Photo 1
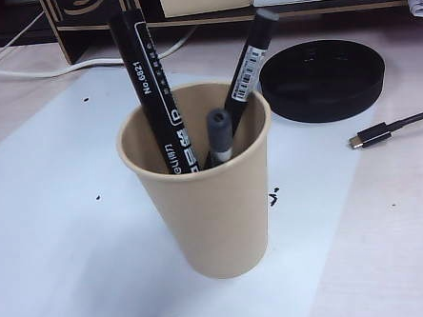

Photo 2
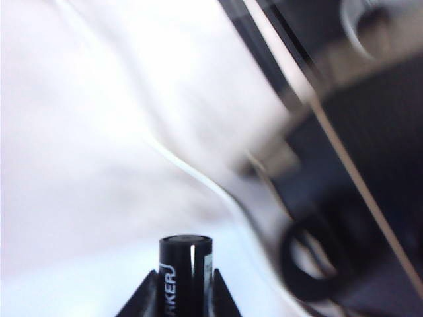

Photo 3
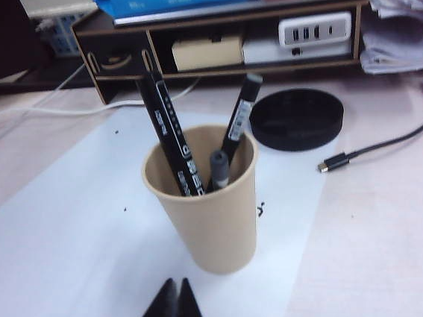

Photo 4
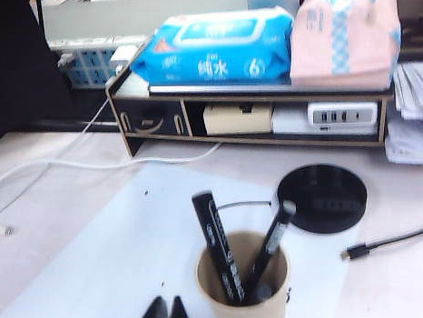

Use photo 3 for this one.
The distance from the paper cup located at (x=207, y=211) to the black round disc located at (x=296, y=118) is 22.2 centimetres.
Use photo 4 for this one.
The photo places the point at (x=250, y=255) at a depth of 36.4 centimetres.
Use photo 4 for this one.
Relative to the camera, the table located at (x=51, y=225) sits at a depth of 54.0 centimetres.
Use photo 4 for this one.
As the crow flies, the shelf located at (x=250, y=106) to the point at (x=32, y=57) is 33.1 centimetres.
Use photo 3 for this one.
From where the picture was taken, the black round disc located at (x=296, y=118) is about 38.2 centimetres away.
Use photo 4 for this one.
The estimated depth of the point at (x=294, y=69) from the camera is 44.9 centimetres.
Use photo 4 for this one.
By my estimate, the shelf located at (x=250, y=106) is 53.7 centimetres from the camera.
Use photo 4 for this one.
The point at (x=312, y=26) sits 45.4 centimetres from the camera.
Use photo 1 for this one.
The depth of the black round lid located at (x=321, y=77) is 37.3 centimetres.
